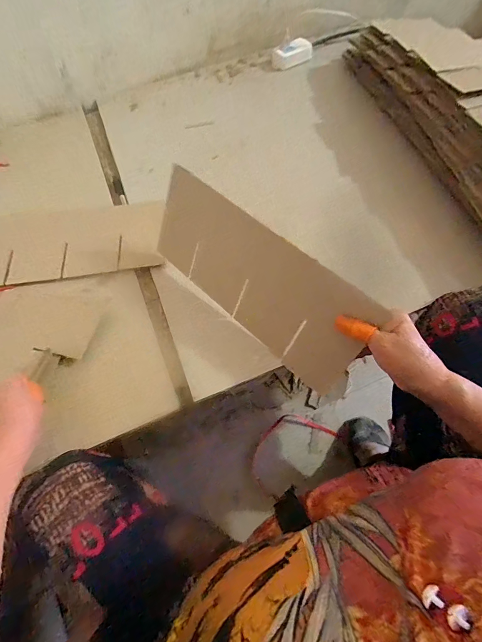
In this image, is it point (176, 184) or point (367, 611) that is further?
point (176, 184)

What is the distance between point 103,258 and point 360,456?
0.676m

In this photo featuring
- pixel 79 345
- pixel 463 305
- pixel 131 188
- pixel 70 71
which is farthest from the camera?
pixel 70 71

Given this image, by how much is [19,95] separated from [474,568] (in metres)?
1.041

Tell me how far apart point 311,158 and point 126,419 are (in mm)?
558

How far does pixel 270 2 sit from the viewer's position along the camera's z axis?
76.2 cm

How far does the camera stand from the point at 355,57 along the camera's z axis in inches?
28.93

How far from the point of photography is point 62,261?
22.28 inches

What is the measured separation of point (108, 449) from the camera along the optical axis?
44.7 centimetres

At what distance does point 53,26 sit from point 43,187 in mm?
322

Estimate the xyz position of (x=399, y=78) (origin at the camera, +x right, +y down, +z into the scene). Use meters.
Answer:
(0.296, -0.453, 0.616)

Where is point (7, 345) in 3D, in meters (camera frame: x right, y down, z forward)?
(-0.345, 0.036, 0.489)

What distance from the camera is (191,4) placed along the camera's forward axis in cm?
69.8

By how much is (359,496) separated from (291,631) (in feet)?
0.447

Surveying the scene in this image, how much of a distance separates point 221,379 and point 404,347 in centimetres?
23.7

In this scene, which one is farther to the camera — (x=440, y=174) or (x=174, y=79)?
(x=174, y=79)

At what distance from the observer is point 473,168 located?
1.642 feet

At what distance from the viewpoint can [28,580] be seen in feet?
1.022

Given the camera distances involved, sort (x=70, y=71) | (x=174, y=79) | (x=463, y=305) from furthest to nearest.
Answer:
(x=174, y=79), (x=70, y=71), (x=463, y=305)

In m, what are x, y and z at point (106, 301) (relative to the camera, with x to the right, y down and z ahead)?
(-0.216, -0.032, 0.533)

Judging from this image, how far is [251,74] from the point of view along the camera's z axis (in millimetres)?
794

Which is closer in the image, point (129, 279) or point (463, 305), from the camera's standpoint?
point (463, 305)

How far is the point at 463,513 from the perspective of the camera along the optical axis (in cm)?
20.9
